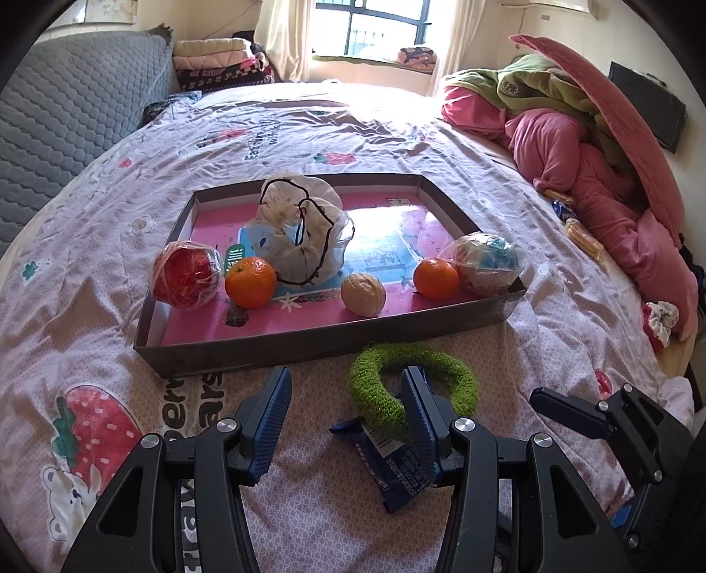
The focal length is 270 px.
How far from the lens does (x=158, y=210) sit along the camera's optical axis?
27.8 centimetres

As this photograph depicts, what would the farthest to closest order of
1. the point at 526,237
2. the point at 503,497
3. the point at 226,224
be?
the point at 526,237 → the point at 226,224 → the point at 503,497

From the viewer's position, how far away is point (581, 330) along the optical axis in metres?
0.215

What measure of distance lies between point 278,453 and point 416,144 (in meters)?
0.577

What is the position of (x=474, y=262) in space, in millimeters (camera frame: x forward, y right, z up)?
(189, 95, 31)

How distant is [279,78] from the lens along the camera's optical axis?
1697 mm

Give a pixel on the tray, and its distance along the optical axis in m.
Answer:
(318, 341), 0.167 m

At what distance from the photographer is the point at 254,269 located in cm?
18.5

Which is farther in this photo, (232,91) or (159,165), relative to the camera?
(232,91)

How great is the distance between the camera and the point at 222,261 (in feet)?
0.778

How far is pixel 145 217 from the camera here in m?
0.264

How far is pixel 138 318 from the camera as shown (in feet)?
0.610

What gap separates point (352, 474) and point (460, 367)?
92mm

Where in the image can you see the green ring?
(373,389)

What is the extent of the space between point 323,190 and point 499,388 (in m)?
0.221

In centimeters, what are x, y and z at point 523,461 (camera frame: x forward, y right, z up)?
(6.0, 5.3, -4.8)

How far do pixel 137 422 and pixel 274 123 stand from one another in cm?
63.0

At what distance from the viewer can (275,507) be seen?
119mm

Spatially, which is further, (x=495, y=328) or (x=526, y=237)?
(x=526, y=237)
